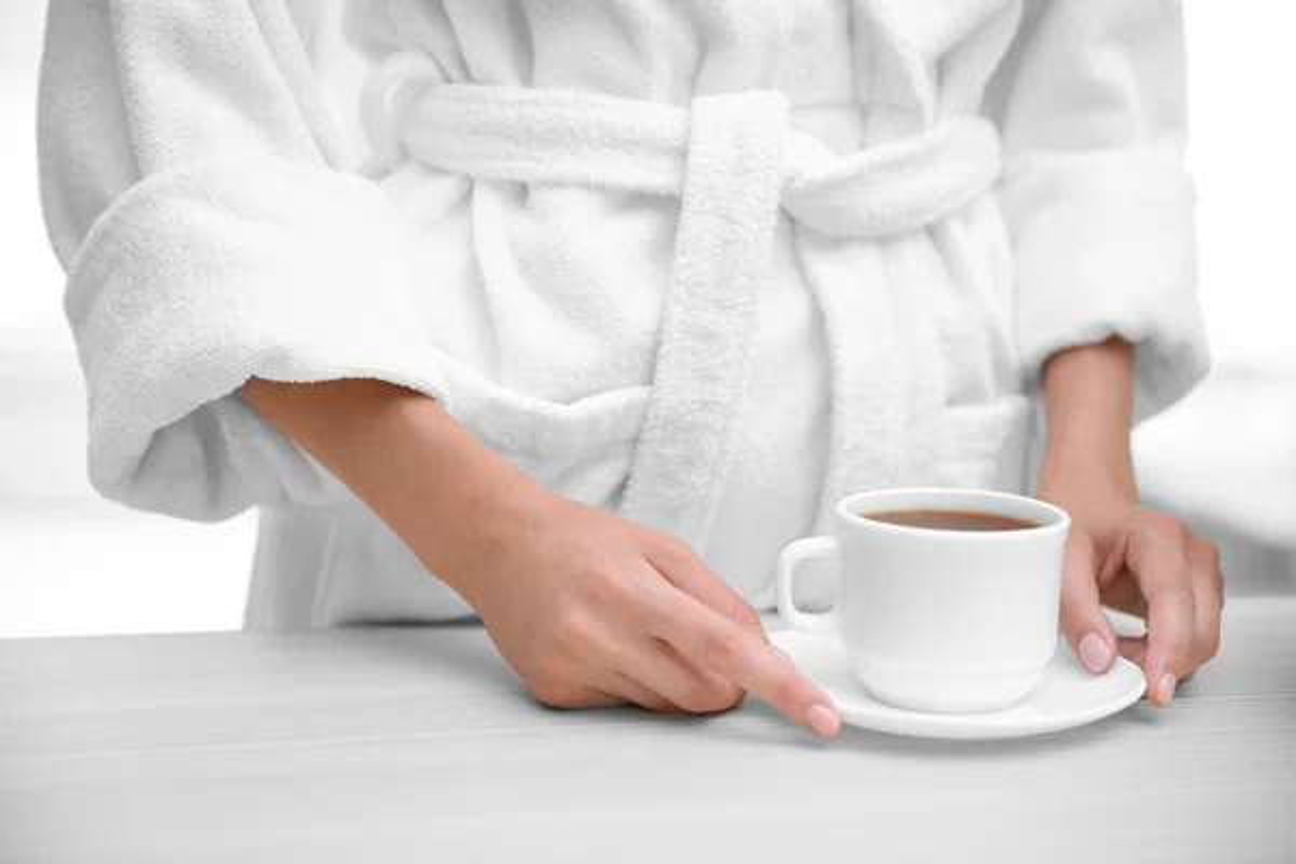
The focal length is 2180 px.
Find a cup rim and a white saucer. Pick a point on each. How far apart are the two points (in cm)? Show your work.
Cup rim: pixel (955, 500), depth ≈ 83.3 cm
White saucer: pixel (1016, 722), depth ≈ 78.1 cm
Gap in the image plane ≈ 8.0 cm
Depth gap = 83.3 − 78.1 = 5.2 cm
Straight-line distance = √(gap in the image plane² + depth gap²) = √(8.0² + 5.2²) = 9.5 cm
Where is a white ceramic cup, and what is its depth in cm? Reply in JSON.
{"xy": [938, 599], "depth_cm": 77.3}
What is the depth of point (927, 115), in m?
1.017
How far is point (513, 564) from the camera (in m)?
0.854
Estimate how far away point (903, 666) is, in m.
0.786
